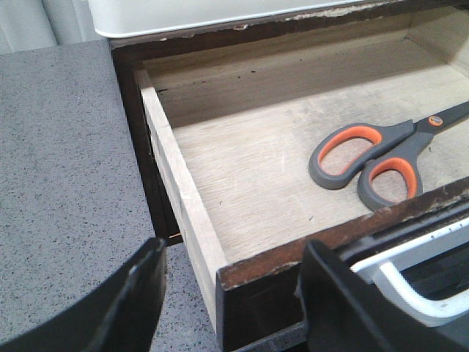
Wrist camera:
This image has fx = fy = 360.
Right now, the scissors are 21 cm from the gripper tips.
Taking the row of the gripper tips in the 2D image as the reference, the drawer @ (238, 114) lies above it.
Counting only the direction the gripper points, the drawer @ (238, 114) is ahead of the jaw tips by 22 cm.
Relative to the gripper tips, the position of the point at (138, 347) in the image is lower.
